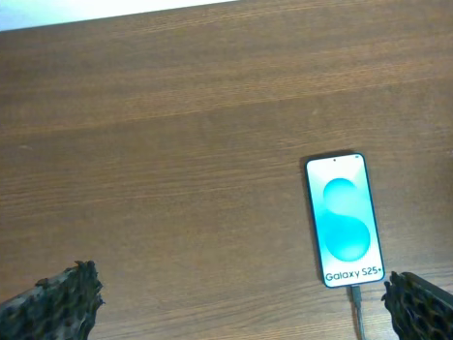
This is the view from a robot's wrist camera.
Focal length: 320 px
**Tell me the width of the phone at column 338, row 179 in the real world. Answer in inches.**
About 2.9 inches

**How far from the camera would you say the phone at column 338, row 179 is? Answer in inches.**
About 15.5 inches

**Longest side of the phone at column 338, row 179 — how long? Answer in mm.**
About 158 millimeters

